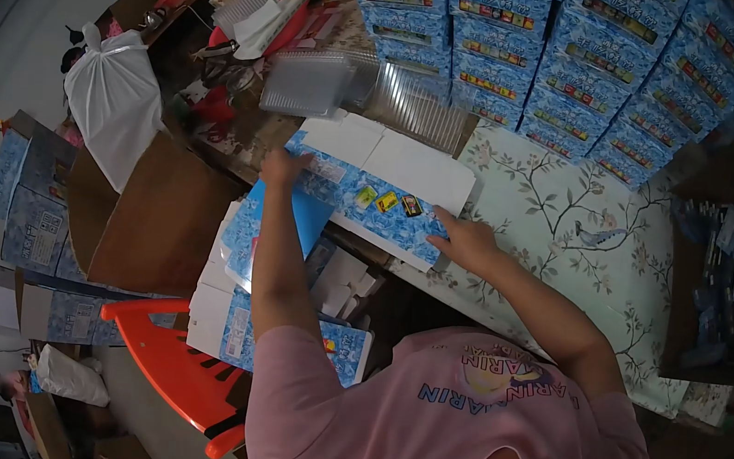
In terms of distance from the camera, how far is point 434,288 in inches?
19.19

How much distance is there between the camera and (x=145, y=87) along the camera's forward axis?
42.4cm

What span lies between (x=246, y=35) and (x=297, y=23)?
0.20m

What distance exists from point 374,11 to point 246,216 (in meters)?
0.47

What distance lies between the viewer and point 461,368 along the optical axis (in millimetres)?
271

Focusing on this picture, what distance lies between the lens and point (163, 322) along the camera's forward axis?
3.821 ft

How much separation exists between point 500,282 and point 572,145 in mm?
344

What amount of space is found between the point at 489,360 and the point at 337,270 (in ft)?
1.41

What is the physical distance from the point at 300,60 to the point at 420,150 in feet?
1.19

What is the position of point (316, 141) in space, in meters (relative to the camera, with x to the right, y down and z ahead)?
(-0.106, -0.183, 0.570)

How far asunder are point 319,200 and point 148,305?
612 mm

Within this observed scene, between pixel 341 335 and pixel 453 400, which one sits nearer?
pixel 453 400

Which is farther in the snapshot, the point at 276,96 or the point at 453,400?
the point at 276,96

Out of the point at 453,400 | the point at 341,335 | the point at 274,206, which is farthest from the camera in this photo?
the point at 341,335

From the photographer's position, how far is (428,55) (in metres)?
0.45

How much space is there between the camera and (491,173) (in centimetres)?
53.2

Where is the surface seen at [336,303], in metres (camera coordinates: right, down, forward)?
(-0.070, 0.170, 0.636)

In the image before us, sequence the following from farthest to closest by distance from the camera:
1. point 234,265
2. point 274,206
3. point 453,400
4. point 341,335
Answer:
1. point 341,335
2. point 234,265
3. point 274,206
4. point 453,400

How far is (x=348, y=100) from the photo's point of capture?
60.7 centimetres

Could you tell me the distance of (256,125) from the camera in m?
0.67

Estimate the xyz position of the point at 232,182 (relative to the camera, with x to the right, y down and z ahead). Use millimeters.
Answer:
(-376, -129, 726)

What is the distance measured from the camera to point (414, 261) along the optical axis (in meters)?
0.49

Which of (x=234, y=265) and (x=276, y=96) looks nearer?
(x=234, y=265)
